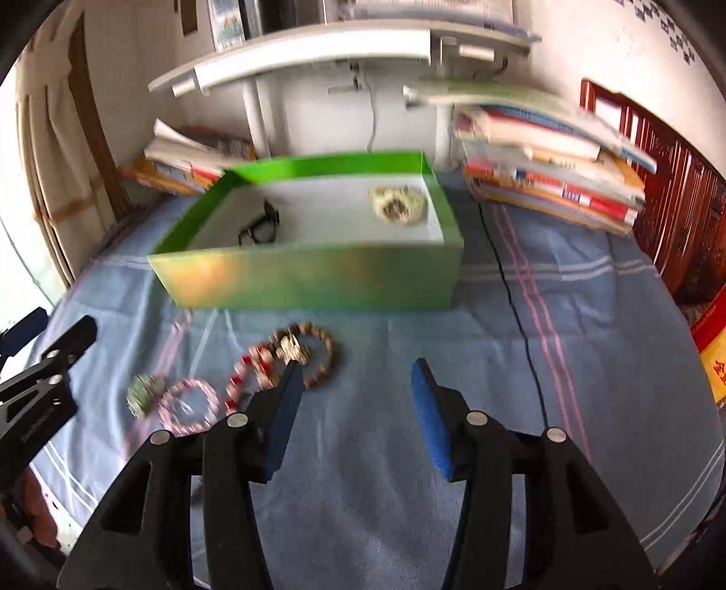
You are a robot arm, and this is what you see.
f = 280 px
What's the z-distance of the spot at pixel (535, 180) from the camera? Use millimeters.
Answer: 277 mm
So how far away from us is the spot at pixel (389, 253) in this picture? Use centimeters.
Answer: 19.1 cm
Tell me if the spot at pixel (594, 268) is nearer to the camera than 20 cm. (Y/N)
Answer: N
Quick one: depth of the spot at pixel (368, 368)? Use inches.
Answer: 8.1 in
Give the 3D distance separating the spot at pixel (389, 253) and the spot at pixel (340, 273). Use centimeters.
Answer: 4.1 cm
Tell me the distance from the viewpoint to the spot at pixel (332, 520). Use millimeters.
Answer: 129 mm
